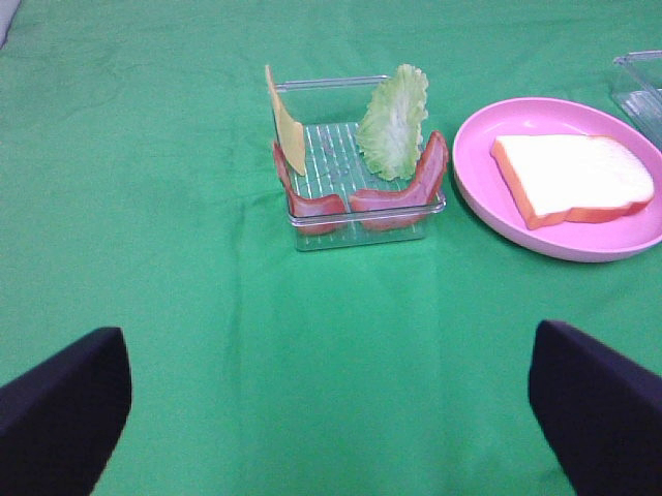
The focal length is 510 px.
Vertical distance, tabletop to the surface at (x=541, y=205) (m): 0.026
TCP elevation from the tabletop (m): 0.248
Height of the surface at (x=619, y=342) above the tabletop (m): 0.000
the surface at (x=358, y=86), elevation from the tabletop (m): 0.042
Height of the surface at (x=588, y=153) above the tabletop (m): 0.027
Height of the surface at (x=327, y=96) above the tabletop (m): 0.032
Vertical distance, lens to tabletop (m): 0.361
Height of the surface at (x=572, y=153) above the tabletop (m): 0.028
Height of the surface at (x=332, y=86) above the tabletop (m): 0.044
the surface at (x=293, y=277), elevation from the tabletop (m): 0.000
